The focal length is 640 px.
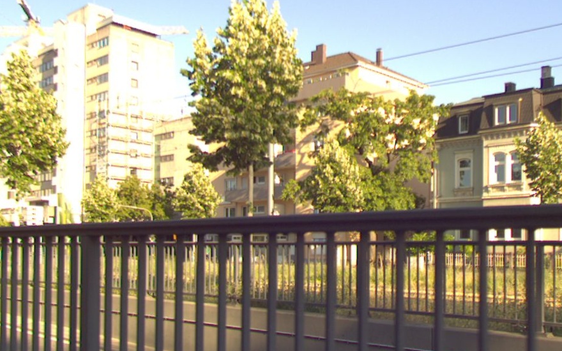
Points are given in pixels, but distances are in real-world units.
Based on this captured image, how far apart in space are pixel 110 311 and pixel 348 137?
137 feet

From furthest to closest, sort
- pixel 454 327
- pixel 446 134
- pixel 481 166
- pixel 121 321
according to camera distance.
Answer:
pixel 446 134 > pixel 481 166 > pixel 121 321 > pixel 454 327

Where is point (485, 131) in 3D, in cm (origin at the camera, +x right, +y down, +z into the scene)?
(1396, -291, 4325)

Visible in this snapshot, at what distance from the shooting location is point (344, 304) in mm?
9605

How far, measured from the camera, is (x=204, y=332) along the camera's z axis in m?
10.0

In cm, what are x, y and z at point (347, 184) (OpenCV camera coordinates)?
(294, 41, 2804)

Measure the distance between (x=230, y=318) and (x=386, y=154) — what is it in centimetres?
3851

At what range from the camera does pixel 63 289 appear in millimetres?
15967

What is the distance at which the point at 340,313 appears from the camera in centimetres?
853

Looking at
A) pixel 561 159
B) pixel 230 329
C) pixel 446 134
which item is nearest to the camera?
pixel 230 329

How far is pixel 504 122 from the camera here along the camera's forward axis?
159 ft

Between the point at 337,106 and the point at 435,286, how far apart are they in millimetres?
25177

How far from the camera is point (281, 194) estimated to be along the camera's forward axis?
4894 centimetres

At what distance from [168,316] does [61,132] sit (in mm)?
10492

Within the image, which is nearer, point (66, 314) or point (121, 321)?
point (121, 321)

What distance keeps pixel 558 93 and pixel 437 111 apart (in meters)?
8.07

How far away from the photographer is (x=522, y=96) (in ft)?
138

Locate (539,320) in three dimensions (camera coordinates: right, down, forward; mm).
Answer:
(3162, 1722, 7525)

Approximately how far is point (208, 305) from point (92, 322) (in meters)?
3.43

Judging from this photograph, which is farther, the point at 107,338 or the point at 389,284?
the point at 389,284

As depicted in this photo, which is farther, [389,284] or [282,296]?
[389,284]

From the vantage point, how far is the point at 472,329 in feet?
23.4

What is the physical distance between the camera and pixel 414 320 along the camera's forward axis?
8485 millimetres
